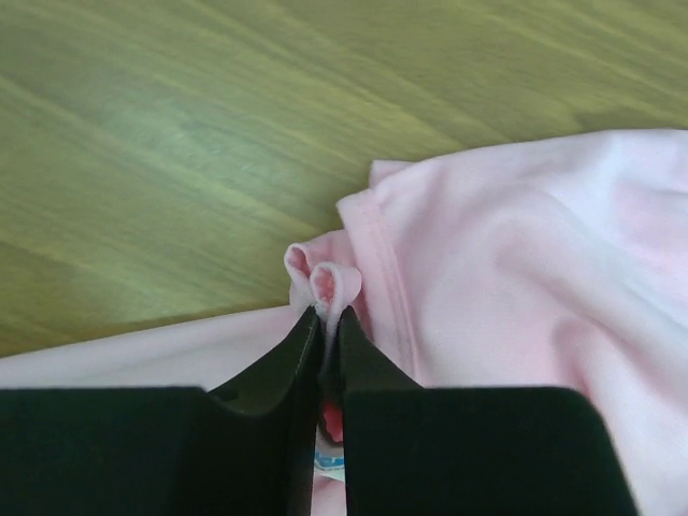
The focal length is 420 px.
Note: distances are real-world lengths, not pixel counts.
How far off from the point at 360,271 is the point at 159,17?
11.9cm

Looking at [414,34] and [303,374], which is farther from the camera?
[414,34]

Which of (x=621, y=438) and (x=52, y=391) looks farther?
(x=621, y=438)

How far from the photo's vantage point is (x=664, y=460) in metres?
0.17

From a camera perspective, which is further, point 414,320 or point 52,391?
point 414,320

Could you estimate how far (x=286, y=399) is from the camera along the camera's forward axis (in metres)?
0.07

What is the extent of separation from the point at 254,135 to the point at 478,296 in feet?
0.34

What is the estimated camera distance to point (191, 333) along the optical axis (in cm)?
16.3

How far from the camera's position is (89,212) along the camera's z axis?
0.16m

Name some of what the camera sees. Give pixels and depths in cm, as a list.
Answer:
- pink t-shirt (505,247): 15.7 cm

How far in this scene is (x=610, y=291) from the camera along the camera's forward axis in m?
0.16

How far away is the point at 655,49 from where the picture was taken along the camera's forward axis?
0.558 feet

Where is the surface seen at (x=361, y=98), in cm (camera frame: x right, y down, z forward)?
(0.6, -6.3, 16.3)

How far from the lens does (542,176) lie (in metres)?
0.16

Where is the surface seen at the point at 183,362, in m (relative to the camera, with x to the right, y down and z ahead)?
(-0.064, 0.040, 0.163)

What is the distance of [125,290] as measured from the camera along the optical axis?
0.16m

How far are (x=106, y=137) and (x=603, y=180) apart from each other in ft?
0.62

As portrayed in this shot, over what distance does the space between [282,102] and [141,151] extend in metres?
0.06
